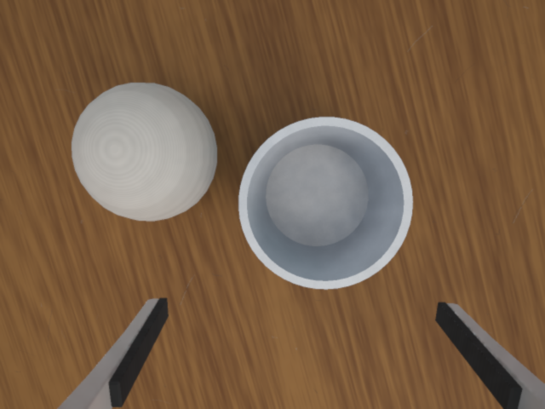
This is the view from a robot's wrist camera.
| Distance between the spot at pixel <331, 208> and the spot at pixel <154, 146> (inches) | 4 |
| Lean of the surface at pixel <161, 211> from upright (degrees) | 26 |
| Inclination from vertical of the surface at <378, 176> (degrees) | 4 |
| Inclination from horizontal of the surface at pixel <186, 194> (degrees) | 65 |
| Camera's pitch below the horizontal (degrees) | 83 |
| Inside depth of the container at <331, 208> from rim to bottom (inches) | 2 |
